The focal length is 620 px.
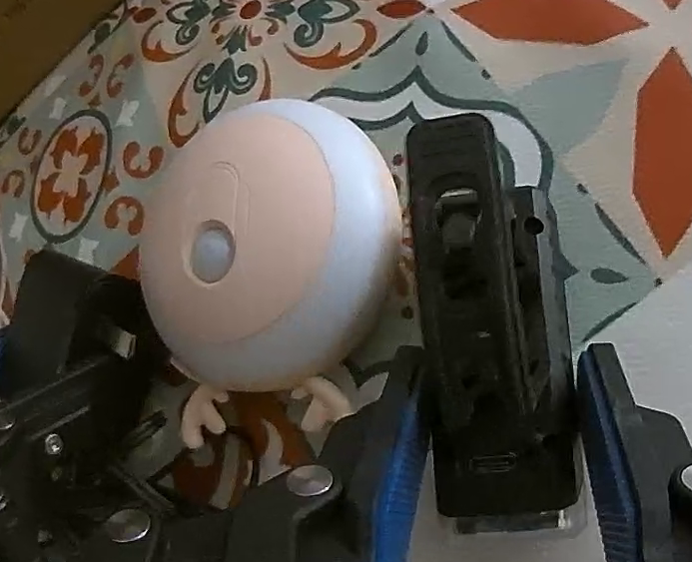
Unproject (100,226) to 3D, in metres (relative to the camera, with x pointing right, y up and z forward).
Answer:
(-0.085, 0.016, 0.199)

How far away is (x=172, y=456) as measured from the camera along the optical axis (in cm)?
16.6

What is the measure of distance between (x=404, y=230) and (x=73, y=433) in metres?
0.097

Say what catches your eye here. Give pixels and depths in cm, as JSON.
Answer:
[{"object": "black phone-holder clip", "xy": [494, 318], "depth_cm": 10.0}]

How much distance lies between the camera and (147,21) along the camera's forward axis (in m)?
0.218

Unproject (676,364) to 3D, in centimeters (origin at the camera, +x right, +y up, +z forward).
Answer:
(6.8, -1.9, 11.6)

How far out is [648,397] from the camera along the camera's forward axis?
117 millimetres

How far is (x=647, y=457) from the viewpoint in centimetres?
7.9

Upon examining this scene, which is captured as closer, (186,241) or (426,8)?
(186,241)

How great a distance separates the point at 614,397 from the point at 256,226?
78 mm

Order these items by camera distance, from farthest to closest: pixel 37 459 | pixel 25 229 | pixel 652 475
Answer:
pixel 25 229, pixel 37 459, pixel 652 475

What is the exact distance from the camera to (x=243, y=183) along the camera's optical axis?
0.132m

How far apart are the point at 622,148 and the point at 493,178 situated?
0.172 feet

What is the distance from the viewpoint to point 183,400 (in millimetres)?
168

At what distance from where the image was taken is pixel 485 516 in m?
0.108

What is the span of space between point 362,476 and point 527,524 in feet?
0.139

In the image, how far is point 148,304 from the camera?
0.143 meters

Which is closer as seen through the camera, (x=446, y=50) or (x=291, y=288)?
(x=291, y=288)
